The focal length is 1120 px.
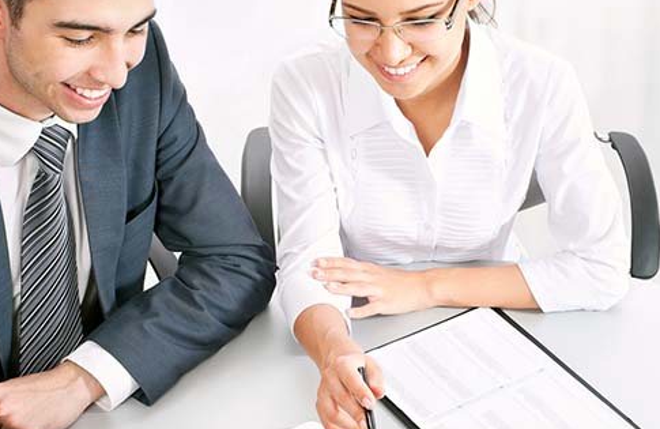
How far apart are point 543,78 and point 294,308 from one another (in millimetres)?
530

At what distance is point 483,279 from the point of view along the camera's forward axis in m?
1.68

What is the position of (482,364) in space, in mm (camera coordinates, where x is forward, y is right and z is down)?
(1542, 212, 208)

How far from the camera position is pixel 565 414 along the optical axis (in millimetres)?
1443

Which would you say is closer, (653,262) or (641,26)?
(653,262)

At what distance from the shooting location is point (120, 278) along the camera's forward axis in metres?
1.72

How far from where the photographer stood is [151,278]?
10.2 ft

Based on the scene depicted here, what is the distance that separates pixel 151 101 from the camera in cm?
166

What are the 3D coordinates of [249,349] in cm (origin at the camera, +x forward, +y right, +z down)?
(161, -12, 19)

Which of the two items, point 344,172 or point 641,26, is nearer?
point 344,172

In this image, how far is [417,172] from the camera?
1.80m

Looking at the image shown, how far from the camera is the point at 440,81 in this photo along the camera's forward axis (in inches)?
70.8

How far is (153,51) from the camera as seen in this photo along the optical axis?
1680mm

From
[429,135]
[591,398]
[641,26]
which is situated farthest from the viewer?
[641,26]

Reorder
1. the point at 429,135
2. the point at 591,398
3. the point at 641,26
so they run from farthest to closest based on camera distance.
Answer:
the point at 641,26 > the point at 429,135 > the point at 591,398

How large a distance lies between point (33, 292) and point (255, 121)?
2044 millimetres

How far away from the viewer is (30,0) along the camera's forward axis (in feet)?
4.48

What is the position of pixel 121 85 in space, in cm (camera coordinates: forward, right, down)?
(147, -27, -17)

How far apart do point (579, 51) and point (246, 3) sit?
1.11 metres

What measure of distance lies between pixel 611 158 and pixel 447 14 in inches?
84.5

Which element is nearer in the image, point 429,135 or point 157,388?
point 157,388

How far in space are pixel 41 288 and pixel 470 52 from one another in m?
0.74

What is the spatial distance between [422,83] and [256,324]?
1.43 feet
